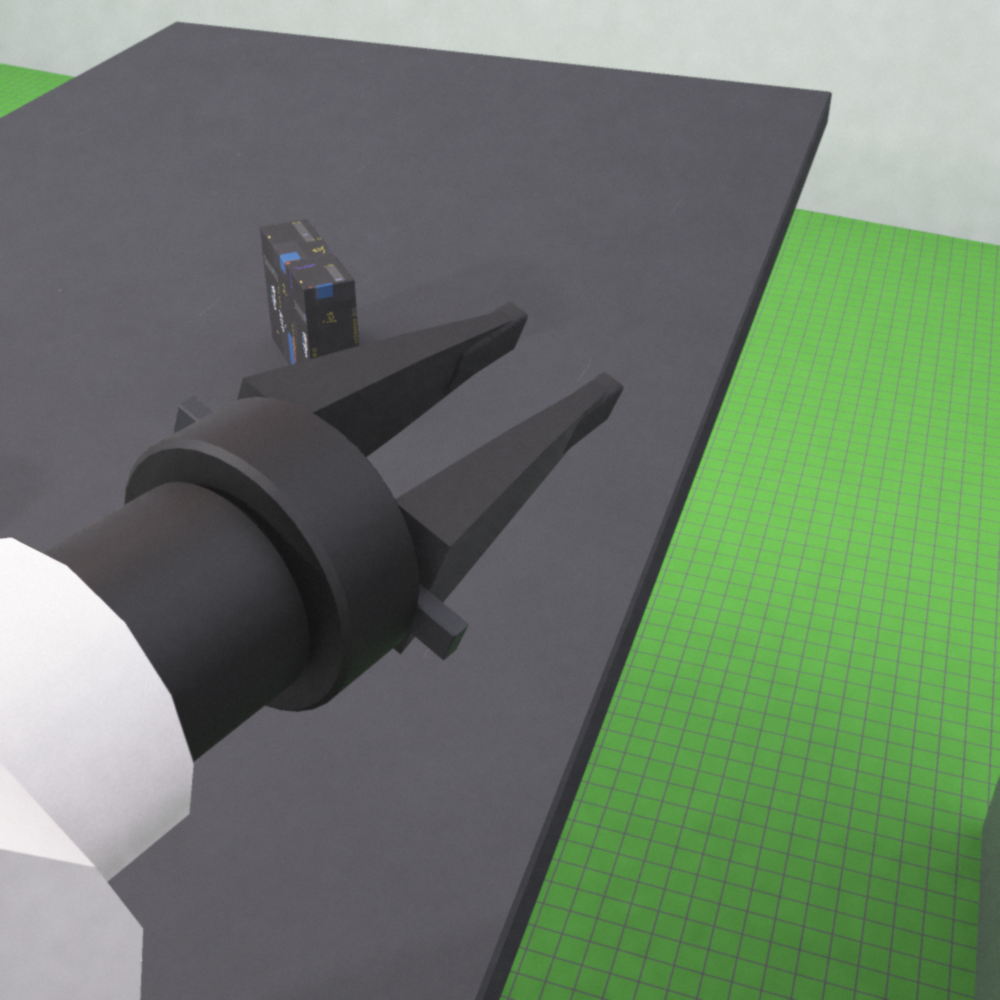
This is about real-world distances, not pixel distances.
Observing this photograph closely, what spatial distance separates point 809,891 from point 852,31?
198.7cm

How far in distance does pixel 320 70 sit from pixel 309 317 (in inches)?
22.89

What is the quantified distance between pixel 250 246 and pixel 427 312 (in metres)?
0.157

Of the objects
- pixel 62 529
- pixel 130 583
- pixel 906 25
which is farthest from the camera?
pixel 906 25

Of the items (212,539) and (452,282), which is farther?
(452,282)

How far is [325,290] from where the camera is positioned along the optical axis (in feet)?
2.261

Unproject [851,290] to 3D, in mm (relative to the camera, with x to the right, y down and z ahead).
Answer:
(734, -437, 2735)

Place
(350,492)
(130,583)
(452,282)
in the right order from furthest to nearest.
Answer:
(452,282), (350,492), (130,583)

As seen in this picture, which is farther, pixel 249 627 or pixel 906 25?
pixel 906 25

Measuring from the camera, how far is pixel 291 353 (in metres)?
0.748

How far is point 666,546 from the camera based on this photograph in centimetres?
66.1

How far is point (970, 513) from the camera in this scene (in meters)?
2.105

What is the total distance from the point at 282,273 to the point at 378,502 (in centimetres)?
45.5

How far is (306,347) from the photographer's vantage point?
71.0 cm

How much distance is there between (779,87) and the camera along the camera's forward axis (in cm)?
115.6

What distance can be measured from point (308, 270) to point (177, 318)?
0.146 meters

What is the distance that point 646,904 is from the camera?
149.9 cm

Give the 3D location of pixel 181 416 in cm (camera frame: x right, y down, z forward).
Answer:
(-8.0, -2.1, 33.1)

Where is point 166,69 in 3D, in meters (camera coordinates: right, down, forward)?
(-0.304, -0.392, 1.193)

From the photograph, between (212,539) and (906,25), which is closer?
(212,539)

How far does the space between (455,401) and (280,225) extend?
5.65 inches

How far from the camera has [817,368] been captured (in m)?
2.476

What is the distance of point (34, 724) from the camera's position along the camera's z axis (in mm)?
228
